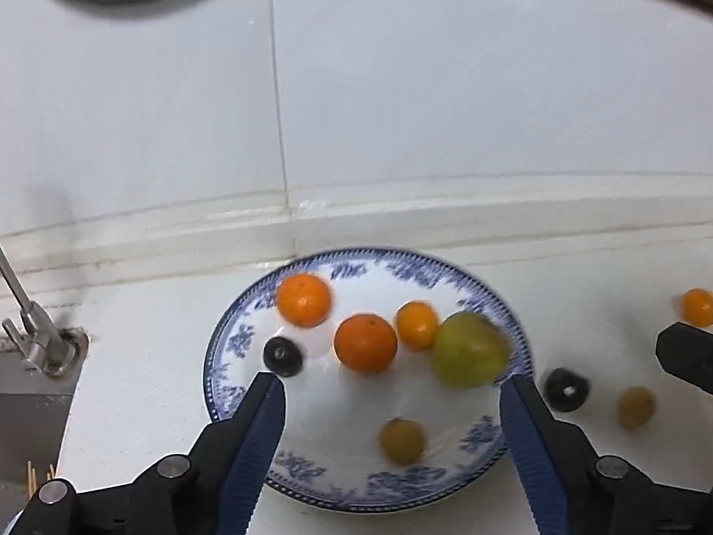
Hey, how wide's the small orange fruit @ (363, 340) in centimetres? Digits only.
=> 4.0
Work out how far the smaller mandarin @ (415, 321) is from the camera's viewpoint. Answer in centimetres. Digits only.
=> 29.3
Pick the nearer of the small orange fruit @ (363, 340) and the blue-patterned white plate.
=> blue-patterned white plate
